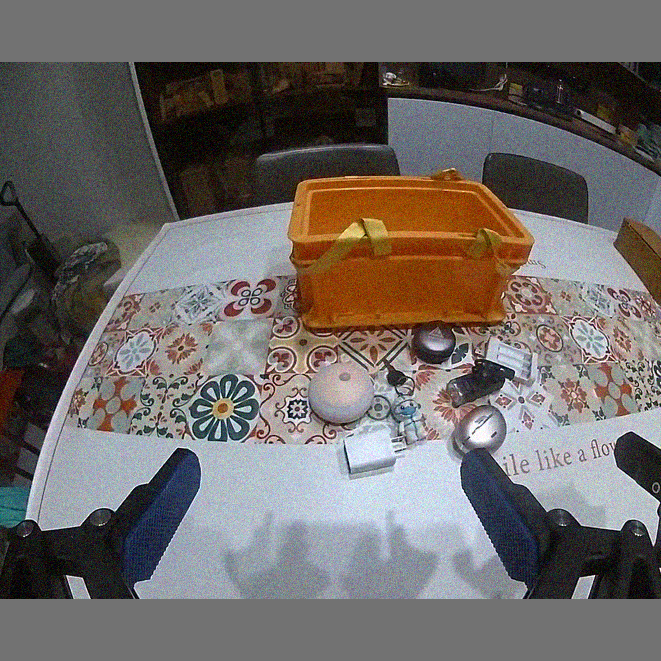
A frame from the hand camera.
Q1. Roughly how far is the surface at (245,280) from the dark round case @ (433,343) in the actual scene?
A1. ~12.9 inches.

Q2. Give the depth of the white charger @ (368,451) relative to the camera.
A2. ~11.5 inches.

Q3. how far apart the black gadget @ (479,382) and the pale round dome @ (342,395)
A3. ~6.2 inches.

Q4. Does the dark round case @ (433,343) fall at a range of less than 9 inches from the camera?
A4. No.

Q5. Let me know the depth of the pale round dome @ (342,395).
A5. ~12.8 inches.

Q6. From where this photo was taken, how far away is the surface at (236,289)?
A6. ~20.2 inches.

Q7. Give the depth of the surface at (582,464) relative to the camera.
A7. ~10.5 inches.

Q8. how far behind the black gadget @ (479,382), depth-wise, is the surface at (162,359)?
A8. ~3.6 inches.

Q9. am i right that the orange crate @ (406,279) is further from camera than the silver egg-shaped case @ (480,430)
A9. Yes.

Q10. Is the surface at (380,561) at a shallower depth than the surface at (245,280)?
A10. Yes.

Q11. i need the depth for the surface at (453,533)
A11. ~9.6 inches.

